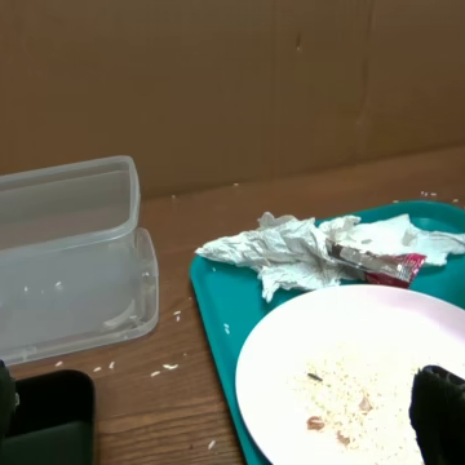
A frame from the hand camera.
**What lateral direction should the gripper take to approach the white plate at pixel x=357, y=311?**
right

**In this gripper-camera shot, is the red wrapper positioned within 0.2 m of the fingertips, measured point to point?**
no

